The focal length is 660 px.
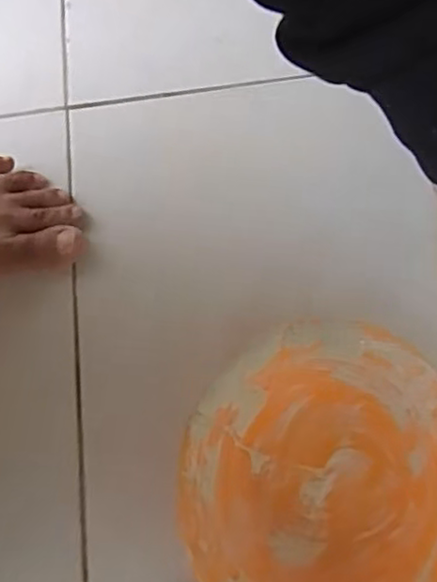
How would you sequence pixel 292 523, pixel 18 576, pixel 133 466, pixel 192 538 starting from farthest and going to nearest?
pixel 18 576, pixel 133 466, pixel 292 523, pixel 192 538

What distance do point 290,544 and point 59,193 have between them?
0.281 metres

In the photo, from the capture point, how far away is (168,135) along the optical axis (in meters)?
0.582

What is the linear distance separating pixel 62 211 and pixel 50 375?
252mm

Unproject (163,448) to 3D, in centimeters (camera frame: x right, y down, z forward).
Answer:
(-3.7, 10.3, 49.2)

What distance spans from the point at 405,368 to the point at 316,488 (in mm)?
94

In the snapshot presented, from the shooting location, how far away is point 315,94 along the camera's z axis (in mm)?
510

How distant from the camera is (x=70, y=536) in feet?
2.209

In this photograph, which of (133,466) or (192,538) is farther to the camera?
(133,466)

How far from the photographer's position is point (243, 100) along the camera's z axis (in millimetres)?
541

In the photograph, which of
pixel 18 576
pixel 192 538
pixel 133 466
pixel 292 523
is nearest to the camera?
pixel 192 538

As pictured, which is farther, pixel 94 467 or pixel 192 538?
pixel 94 467

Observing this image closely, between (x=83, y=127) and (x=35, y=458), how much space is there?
0.319 metres

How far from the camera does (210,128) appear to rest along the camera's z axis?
56.3 centimetres

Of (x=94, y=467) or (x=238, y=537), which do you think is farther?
(x=94, y=467)

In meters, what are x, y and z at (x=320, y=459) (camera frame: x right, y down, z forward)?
(0.065, 0.099, 0.435)

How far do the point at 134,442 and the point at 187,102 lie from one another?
0.277 meters

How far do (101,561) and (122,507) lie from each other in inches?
1.28

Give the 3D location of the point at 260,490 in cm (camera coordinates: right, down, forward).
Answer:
(2.7, 11.6, 43.4)

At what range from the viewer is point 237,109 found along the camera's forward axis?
21.57 inches

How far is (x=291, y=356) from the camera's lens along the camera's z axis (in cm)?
42.5

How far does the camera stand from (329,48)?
215mm

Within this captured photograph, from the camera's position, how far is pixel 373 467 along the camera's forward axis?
43.0cm
